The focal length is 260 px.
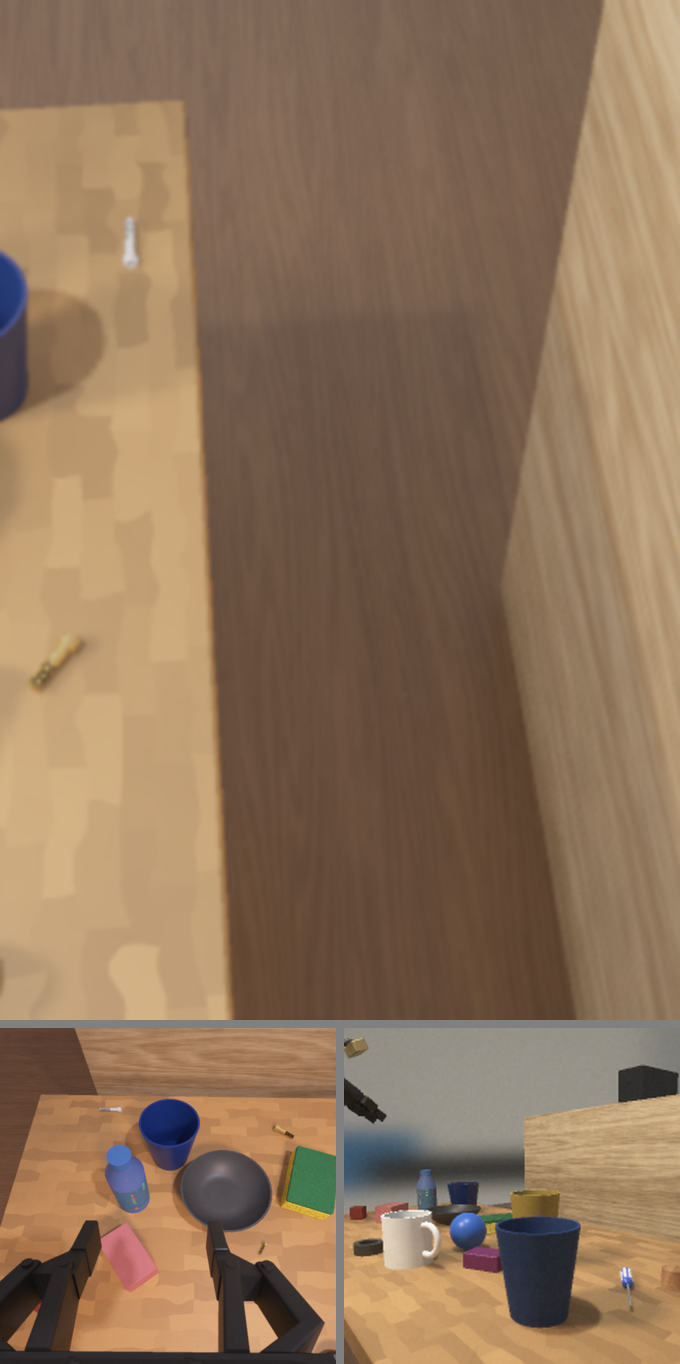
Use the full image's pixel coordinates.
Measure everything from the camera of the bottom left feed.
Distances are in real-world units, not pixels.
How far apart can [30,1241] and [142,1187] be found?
200 millimetres

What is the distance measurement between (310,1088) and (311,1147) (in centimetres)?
54.7

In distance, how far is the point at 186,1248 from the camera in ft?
1.307

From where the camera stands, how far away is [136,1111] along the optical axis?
1.679 feet

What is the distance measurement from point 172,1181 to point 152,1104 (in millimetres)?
127

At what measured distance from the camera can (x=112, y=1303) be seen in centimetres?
36.9

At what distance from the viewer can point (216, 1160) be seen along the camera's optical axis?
43.5cm

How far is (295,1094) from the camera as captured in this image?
90.9 centimetres

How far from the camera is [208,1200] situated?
0.426m

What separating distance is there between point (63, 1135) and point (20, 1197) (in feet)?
0.448

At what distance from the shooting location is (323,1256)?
0.389 m

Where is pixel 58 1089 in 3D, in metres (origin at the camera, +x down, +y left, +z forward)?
(-0.638, 0.651, 1.577)

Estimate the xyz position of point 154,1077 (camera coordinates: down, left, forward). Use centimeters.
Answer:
(-39.2, 4.4, 86.7)

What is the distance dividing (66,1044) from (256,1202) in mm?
1855

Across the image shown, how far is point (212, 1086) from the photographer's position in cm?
89.3

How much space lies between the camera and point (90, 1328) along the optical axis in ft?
1.171

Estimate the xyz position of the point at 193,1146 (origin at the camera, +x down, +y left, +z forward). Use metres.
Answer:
(-0.090, -0.046, 0.475)
